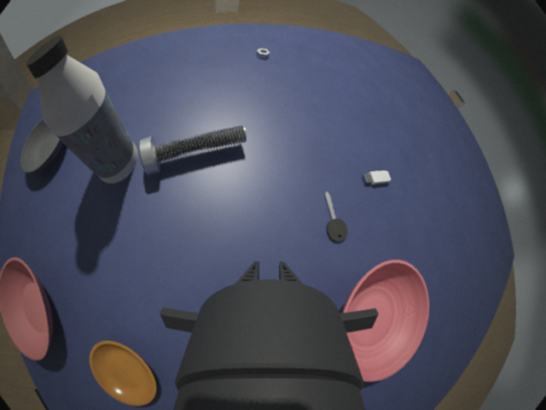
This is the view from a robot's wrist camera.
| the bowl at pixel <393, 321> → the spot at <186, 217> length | 11 inches |
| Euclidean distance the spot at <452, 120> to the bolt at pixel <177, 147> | 29 inches |
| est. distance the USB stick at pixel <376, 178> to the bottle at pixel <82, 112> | 13 inches |
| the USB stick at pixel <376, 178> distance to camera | 10 inches |
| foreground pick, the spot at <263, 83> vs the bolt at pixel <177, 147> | The bolt at pixel <177, 147> |
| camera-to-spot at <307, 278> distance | 8 inches |
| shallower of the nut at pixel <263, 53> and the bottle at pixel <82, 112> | The bottle |
